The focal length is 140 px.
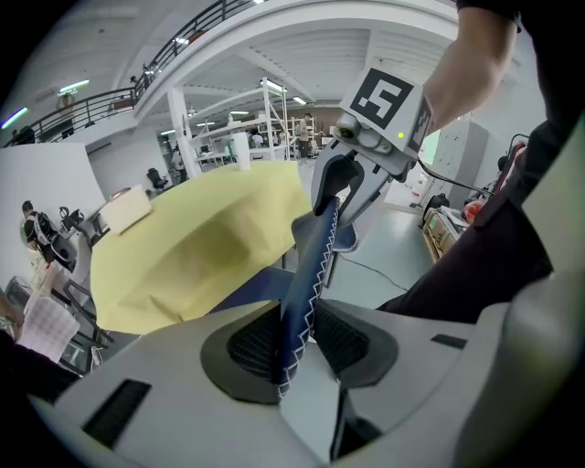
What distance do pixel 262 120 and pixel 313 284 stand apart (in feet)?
7.295

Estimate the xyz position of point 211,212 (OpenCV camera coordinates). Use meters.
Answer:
(-0.262, -0.056, 0.393)

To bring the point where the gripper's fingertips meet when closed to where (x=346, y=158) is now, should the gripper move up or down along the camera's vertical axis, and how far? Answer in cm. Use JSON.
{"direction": "up", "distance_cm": 15.1}

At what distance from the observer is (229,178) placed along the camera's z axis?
69.0cm

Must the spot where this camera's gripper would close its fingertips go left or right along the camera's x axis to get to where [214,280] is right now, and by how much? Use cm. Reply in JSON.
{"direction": "left", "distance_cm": 27.5}

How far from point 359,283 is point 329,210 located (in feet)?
3.503

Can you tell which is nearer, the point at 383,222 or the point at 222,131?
the point at 383,222

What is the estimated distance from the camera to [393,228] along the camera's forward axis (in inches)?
59.89

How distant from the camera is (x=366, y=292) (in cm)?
95.6

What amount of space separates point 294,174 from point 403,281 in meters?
1.241

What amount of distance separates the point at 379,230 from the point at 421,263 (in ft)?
1.962

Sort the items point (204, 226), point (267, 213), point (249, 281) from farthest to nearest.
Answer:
point (267, 213) → point (249, 281) → point (204, 226)

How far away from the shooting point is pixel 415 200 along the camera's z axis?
2.413 meters

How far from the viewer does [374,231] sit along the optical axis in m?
1.505

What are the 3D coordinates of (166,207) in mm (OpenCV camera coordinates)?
(-576, -104, 486)

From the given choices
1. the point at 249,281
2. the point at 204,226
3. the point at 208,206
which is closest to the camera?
the point at 204,226

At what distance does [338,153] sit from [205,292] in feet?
1.648

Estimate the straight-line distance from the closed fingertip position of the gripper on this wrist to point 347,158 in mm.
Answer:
174

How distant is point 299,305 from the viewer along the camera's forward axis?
10.4cm

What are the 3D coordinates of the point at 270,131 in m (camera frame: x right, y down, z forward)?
(-0.345, -1.368, 1.653)

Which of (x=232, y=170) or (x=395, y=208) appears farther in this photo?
(x=395, y=208)

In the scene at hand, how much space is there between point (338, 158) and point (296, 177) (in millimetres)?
802

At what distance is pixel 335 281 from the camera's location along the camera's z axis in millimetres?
1061

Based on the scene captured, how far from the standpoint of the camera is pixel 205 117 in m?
2.158

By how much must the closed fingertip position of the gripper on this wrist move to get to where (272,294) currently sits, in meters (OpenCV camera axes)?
(-0.097, 0.206, 0.411)

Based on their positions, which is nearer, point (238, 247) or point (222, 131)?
point (238, 247)

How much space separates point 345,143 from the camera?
158 millimetres
